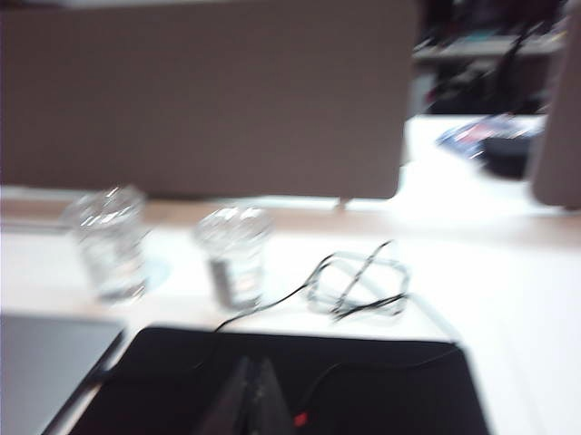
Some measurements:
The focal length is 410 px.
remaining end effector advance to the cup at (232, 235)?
323 mm

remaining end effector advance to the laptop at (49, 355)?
219 mm

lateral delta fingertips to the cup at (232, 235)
left by 69 mm

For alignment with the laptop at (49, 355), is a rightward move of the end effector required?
nope

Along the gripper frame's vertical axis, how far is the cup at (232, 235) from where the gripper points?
down by 181 mm

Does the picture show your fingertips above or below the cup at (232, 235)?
below

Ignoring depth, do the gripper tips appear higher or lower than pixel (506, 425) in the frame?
higher

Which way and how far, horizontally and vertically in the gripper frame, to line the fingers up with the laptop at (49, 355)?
left by 247 mm; down by 261 mm

